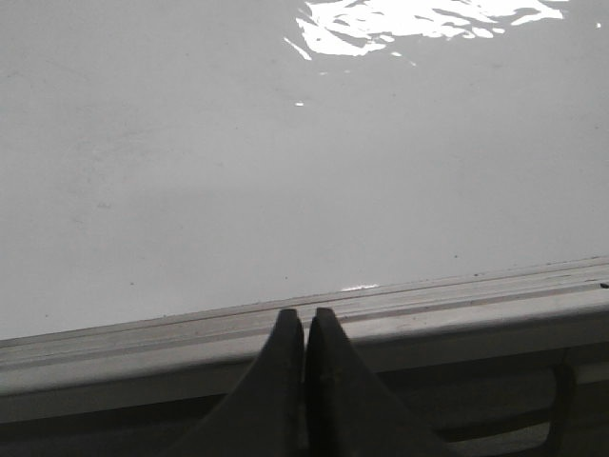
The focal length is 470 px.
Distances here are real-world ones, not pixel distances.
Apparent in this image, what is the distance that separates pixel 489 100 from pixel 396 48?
4.1 cm

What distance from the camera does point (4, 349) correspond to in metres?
0.18

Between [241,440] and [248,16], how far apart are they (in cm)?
16.8

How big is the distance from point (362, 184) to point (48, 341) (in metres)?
0.13

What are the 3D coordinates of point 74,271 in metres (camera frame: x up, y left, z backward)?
(-0.024, 0.089, -0.183)

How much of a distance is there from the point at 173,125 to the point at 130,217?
0.131ft

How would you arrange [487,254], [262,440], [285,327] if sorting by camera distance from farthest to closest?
[487,254] → [285,327] → [262,440]

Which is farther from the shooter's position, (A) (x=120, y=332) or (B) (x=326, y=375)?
(A) (x=120, y=332)

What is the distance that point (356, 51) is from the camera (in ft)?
0.61

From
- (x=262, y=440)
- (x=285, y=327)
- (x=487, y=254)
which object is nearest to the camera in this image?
(x=262, y=440)

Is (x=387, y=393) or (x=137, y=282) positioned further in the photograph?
(x=137, y=282)

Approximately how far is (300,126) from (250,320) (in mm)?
77

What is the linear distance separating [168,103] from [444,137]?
10.9 centimetres

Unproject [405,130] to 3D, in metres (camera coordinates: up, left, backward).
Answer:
(0.030, -0.039, -0.182)

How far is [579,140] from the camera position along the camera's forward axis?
6.99 inches

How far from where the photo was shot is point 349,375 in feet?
0.27

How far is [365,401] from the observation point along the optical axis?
75 millimetres

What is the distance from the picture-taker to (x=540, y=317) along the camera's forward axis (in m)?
0.17

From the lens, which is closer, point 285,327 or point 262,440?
point 262,440

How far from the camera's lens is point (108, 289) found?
0.18 metres

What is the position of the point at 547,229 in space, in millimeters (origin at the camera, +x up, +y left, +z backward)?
(-8, -89, -175)

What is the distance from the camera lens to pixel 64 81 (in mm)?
192

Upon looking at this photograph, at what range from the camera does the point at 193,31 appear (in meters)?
0.19
